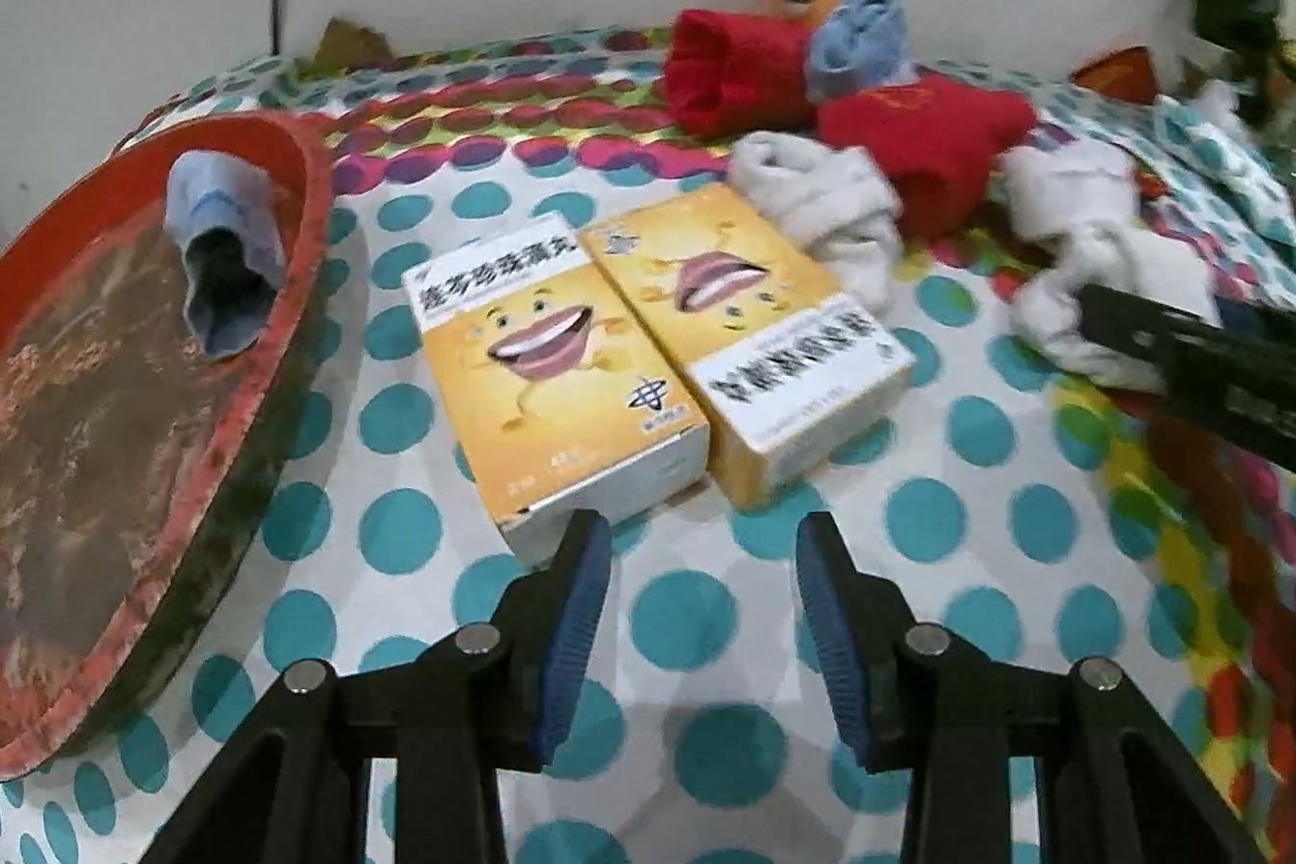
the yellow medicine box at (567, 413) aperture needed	50 millimeters
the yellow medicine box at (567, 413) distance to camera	125 millimeters
